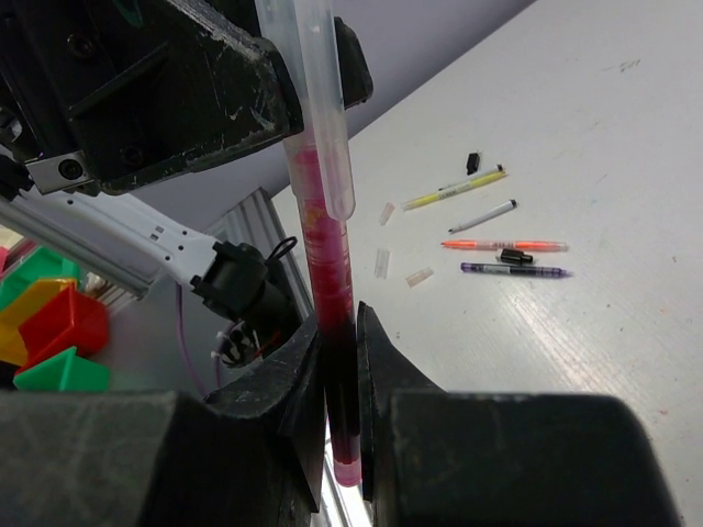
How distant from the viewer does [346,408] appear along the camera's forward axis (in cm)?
12.2

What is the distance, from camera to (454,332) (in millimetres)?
482

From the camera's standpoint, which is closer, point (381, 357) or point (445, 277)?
point (381, 357)

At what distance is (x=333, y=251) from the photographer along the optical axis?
94 millimetres

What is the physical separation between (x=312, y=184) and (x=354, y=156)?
0.67 metres

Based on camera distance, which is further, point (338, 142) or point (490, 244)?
point (490, 244)

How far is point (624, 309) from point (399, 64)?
1.841 feet

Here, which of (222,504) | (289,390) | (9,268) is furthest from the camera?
(9,268)

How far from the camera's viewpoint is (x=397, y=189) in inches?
25.41

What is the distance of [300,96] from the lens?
3.10 inches

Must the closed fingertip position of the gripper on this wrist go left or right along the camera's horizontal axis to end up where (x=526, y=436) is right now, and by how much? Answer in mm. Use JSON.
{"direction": "right", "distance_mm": 18}

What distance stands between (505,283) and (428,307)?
3.64 inches

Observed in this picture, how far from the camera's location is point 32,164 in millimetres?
123

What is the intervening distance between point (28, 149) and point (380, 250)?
0.49 meters

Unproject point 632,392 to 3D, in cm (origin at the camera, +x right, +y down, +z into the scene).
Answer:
(23.7, 11.4, 37.2)

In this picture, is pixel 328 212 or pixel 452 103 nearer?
pixel 328 212

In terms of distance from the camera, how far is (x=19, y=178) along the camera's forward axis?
416 millimetres

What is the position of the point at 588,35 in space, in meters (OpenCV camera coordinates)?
(0.333, -0.330, 0.622)

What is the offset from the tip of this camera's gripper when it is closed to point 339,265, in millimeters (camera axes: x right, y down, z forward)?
(1, -18, -53)

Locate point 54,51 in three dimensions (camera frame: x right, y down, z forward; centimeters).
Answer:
(-8.0, -5.5, 11.1)

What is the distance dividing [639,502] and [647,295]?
45.4 cm

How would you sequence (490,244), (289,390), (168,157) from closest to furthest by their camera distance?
(289,390), (168,157), (490,244)

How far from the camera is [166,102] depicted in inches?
3.90

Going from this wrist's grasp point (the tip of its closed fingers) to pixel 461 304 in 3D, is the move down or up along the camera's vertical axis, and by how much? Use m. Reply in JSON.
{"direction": "down", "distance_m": 0.031}

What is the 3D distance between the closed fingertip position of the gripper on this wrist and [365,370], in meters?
0.06

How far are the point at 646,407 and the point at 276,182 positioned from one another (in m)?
0.68

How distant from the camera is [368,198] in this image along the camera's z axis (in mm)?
665
